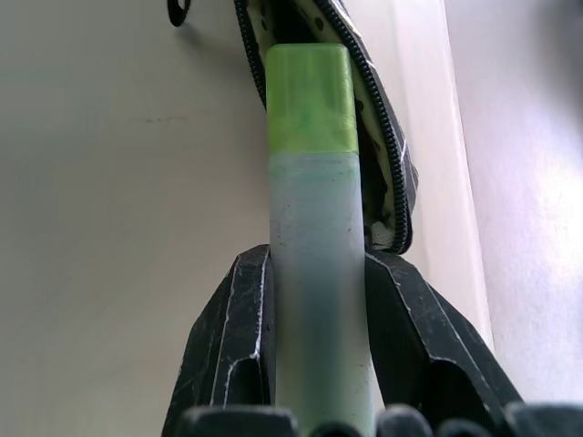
Can you estimate how far the highlighter at pixel [313, 228] is from the spot at pixel [410, 289]? (Unit: metres) Just the number.
Answer: 0.026
What's the z-distance of the highlighter at pixel [313, 228] from the camera? (Unit: metres) Just the number.
Answer: 0.086
how far away is the spot at pixel [353, 151] from the camera in this shot
(Unit: metres) Just the number.
Answer: 0.091
Quick check: how far is the spot at pixel [353, 381] from the spot at pixel [393, 337]? (Unit: metres) Just the number.
Answer: 0.022
what depth is the spot at pixel [353, 381] at
(Unit: metres) Just the number.
Answer: 0.084
what is distance of the spot at pixel [410, 289] to the camera
(Unit: metres) Just the number.
Answer: 0.072
Find the distance between the spot at pixel [353, 151] and the spot at pixel [282, 335]. (Unit: metres) Just the number.
Answer: 0.048
Which is nearest the camera out of the spot at pixel [393, 337] and the spot at pixel [301, 82]?
Answer: spot at pixel [393, 337]
